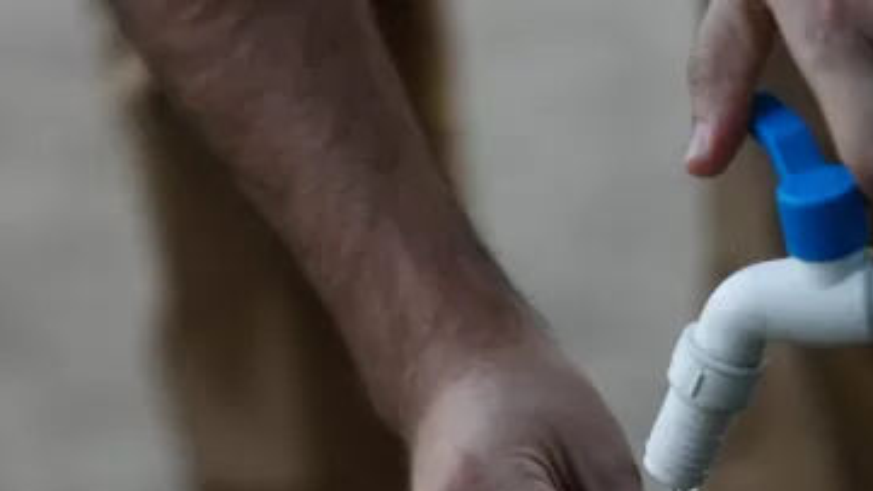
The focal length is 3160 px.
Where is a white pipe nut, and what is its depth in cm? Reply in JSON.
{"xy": [695, 412], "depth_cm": 100.6}
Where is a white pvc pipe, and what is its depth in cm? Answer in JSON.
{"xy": [791, 320], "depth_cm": 98.5}
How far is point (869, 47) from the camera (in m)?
0.990
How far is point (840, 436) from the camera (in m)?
1.485
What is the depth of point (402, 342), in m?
1.153
